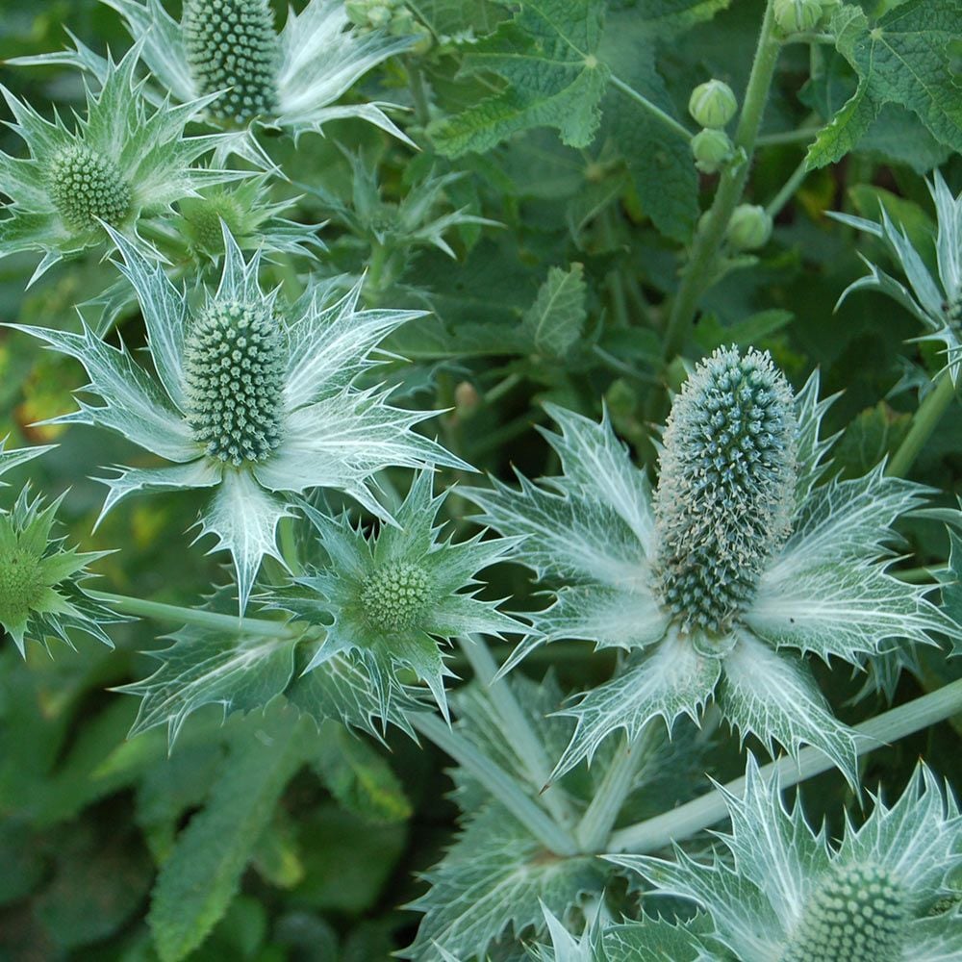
| the pale green stem at column 197, row 616 breadth (centimetres) | 0.3 |
| the silvery flower bract at column 716, row 564 breadth (centimetres) | 9.8 |
| the spiny leaf rosette at column 249, row 399 breadth (centimetres) | 8.6 |
